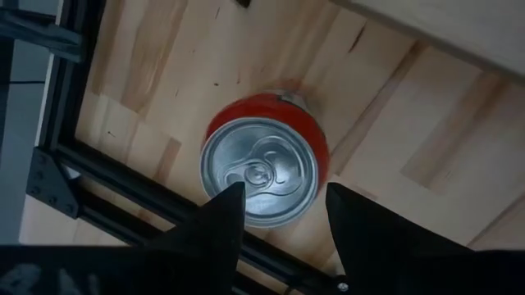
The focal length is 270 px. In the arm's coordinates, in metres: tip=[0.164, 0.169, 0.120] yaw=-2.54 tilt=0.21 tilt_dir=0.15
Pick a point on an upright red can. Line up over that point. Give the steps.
Upright red can: pixel (262, 167)
Where the gripper would land: (293, 178)
Error right in the image ≈ -0.016 m
Error up in the image ≈ 0.005 m
Image right, in the arm's axes = (cos(yaw), sin(yaw)) = (cos(-2.54), sin(-2.54)) = (-0.824, -0.566)
Image up, in the arm's axes = (-sin(yaw), cos(yaw)) = (0.566, -0.824)
Move = error right × image right + error up × image up = -0.016 × (-0.824, -0.566) + 0.005 × (0.566, -0.824) = (0.016, 0.005) m
Goal = tip + move = (0.164, 0.169) + (0.016, 0.005) = (0.180, 0.174) m
Distance to move = √(0.016² + 0.005²) = 0.017 m
Already lined up (within 0.02 m)? 0.017 < 0.02, so yes
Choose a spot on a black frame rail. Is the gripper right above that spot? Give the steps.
Black frame rail: pixel (123, 177)
Where the gripper would land: (293, 178)
Error right in the image ≈ -0.181 m
Error up in the image ≈ -0.048 m
Image right, in the arm's axes = (cos(yaw), sin(yaw)) = (cos(-2.54), sin(-2.54)) = (-0.824, -0.566)
Image up, in the arm's axes = (-sin(yaw), cos(yaw)) = (0.566, -0.824)
Move = error right × image right + error up × image up = -0.181 × (-0.824, -0.566) + (-0.048) × (0.566, -0.824) = (0.122, 0.142) m
Goal = tip + move = (0.164, 0.169) + (0.122, 0.142) = (0.286, 0.311) m
Distance to move = √(0.122² + 0.142²) = 0.187 m
Lined up (within 0.02 m)? 0.187 ≥ 0.02, so no
